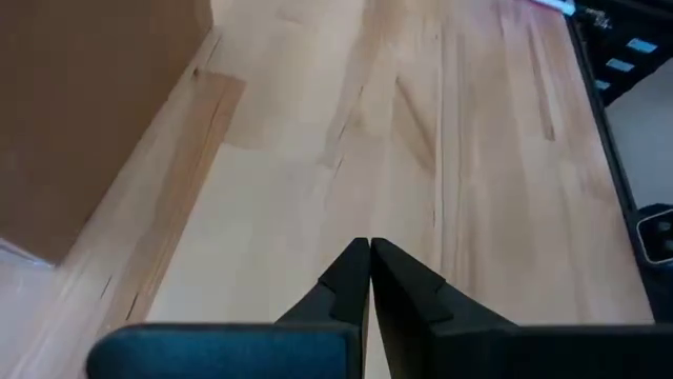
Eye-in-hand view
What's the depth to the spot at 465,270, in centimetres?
about 28.0 centimetres
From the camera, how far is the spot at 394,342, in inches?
about 3.1 inches
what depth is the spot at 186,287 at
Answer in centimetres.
about 22.6 centimetres
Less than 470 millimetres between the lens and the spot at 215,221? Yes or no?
yes
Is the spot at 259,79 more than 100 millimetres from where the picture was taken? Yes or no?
yes
